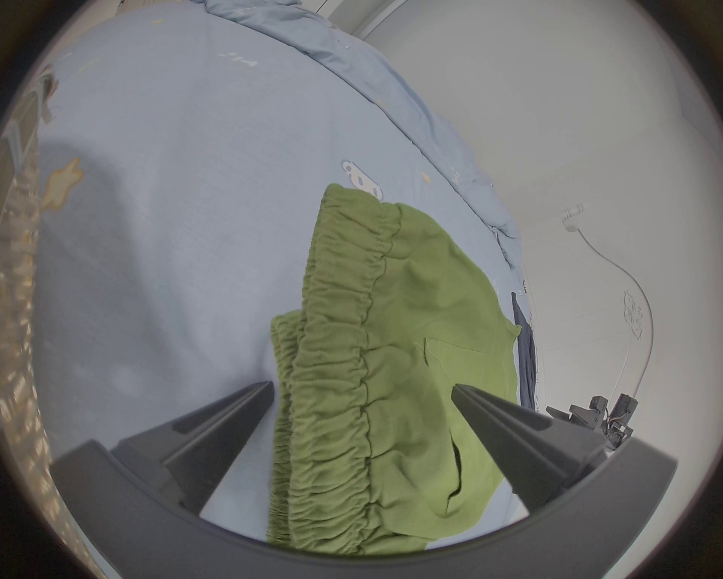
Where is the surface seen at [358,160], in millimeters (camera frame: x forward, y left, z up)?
(182, 4, 136)

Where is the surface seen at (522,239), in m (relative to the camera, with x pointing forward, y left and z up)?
(1.027, -1.047, 0.330)

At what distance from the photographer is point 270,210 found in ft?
0.347

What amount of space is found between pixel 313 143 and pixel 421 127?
36.0cm

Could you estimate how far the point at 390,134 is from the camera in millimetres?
277

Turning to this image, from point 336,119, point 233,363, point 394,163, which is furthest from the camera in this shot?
point 394,163

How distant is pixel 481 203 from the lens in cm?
49.9

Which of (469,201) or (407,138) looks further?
(469,201)

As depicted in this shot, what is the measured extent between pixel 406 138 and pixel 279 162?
33.3cm

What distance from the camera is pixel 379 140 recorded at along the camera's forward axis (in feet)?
0.775

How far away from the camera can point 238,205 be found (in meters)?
0.093

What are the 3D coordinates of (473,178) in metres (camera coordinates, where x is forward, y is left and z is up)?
(0.456, -0.314, 0.312)

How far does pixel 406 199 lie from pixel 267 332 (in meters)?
0.215

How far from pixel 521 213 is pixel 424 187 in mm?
1379

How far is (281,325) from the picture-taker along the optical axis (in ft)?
0.296

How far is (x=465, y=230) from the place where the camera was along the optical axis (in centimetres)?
36.4

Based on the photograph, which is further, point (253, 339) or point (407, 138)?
point (407, 138)

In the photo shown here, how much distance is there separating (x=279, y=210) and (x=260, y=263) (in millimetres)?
38

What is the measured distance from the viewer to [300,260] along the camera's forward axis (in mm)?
110

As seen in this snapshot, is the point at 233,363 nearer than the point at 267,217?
Yes

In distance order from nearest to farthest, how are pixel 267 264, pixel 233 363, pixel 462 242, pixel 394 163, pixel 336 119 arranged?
pixel 233 363, pixel 267 264, pixel 336 119, pixel 394 163, pixel 462 242

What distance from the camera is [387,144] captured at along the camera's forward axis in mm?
249

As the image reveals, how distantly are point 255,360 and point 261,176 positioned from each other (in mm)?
111
